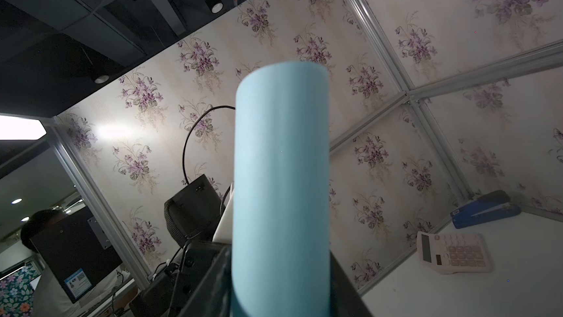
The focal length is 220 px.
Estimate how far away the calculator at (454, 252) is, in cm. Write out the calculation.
Real size ≈ 11.2 cm
Edge pixels: (454, 273), (455, 232)
Size in the image = √((455 - 454)² + (273 - 232)²) = 41 px
Depth = focal length × real size / size in the image = 220 × 11.2 / 41 = 60.1 cm
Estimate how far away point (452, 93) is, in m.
0.657
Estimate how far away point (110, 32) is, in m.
2.544
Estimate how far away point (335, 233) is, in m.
0.758
